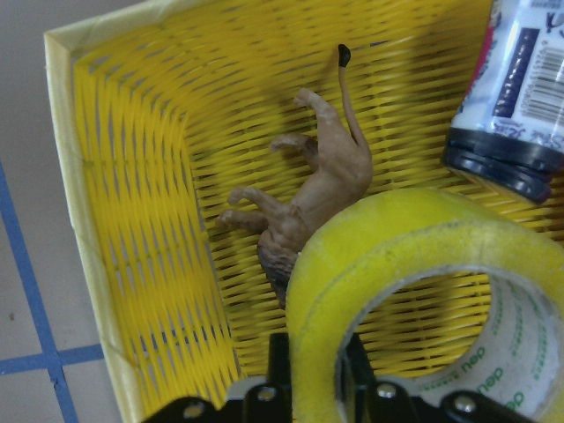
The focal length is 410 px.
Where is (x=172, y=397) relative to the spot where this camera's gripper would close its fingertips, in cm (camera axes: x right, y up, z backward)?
(-6.6, -3.0, -3.5)

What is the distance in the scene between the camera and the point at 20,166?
0.245 m

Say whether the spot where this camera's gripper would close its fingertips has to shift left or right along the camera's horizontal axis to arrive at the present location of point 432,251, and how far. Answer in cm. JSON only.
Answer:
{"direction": "right", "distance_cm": 3.5}

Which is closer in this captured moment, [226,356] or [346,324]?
[346,324]

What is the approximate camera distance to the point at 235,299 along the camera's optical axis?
23.2cm

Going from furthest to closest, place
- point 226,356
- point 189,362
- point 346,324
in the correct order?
1. point 226,356
2. point 189,362
3. point 346,324

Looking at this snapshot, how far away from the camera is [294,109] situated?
21.7 centimetres

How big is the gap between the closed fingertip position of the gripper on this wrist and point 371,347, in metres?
0.077

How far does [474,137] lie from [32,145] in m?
0.242

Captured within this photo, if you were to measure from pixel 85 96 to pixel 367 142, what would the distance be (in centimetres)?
13.2

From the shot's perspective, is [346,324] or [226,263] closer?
[346,324]

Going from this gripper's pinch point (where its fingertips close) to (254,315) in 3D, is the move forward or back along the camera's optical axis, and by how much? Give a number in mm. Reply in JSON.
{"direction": "forward", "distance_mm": 72}

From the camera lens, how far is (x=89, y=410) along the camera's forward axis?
0.855 feet

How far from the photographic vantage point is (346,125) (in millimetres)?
212

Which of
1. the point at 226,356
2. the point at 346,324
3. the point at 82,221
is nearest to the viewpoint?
the point at 346,324

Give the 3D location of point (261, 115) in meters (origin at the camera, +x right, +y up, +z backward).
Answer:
(-0.014, 0.050, -0.219)

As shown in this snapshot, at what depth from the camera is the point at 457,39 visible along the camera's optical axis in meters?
0.202

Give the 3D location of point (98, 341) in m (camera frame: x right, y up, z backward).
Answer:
(-0.118, -0.083, -0.254)

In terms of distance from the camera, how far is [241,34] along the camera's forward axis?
0.607 ft

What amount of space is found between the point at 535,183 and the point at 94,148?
0.188 meters

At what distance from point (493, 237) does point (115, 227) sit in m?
0.153

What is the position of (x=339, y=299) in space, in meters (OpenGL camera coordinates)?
(0.017, -0.029, -0.132)

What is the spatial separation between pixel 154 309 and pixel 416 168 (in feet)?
0.490

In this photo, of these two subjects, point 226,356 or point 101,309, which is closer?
point 101,309

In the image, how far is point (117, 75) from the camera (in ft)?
0.619

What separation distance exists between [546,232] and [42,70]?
292 millimetres

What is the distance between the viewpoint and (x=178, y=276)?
0.210 meters
